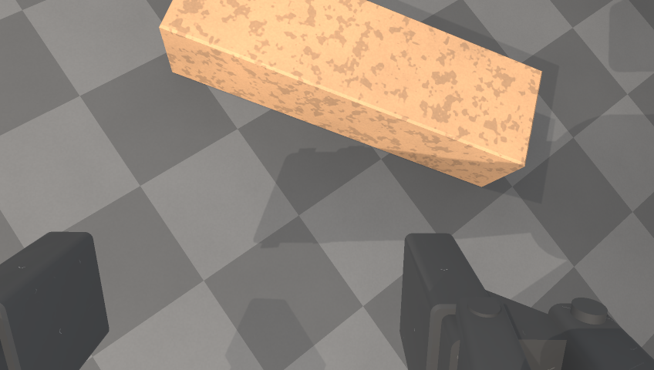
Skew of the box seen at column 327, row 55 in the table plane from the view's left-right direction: 18 degrees
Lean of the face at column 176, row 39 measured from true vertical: 0 degrees
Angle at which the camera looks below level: 72 degrees
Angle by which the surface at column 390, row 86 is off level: 0 degrees
